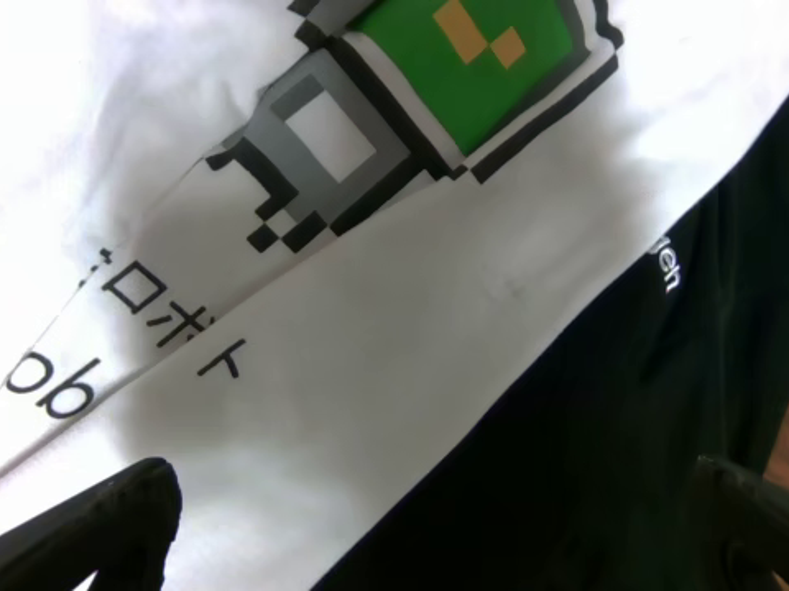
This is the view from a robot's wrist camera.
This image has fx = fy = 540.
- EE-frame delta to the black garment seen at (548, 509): right: 3.7 centimeters, down: 6.2 centimeters, forward: 5.1 centimeters
